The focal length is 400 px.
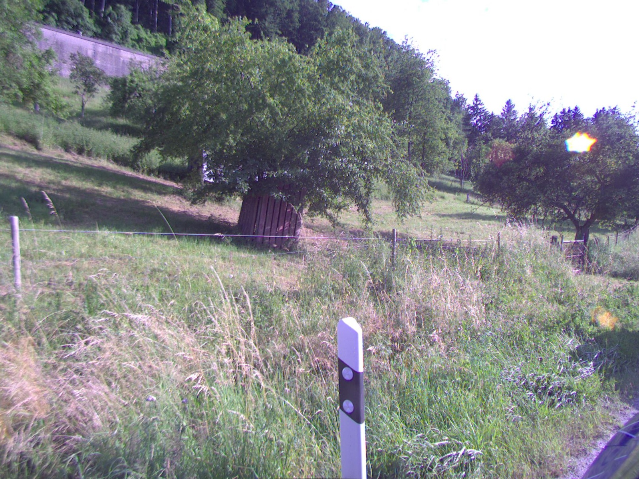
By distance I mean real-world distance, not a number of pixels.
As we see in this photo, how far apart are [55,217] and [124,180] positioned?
8.17 meters

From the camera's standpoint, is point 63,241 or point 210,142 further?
point 210,142

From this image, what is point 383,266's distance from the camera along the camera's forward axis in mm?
6260

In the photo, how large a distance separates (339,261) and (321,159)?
4171 millimetres

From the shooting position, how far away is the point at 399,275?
6479 millimetres

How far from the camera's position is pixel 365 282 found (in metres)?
5.97

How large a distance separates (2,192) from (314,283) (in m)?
7.53

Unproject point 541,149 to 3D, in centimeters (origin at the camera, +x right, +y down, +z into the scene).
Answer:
(1102, -432, 1983)

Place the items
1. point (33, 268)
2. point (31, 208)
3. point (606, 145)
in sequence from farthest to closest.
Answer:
1. point (606, 145)
2. point (31, 208)
3. point (33, 268)

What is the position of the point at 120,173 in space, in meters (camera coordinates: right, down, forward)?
(-9.58, -3.08, 18.90)

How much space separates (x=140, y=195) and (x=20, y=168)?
3.74 meters

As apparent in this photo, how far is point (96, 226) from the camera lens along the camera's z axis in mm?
8265

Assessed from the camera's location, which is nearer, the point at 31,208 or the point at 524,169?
the point at 31,208

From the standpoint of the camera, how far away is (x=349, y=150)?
11.0 m

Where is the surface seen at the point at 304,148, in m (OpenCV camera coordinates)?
(-0.35, -2.01, 9.12)

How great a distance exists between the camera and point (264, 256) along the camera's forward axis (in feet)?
28.6

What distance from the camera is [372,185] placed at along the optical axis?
479 inches

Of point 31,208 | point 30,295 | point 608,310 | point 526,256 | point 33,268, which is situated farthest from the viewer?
point 526,256

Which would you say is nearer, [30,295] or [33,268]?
[30,295]

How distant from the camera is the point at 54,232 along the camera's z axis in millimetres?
7272

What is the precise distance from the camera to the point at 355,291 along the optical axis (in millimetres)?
5839

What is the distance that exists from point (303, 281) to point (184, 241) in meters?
4.10

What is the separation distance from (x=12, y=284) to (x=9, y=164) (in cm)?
1063
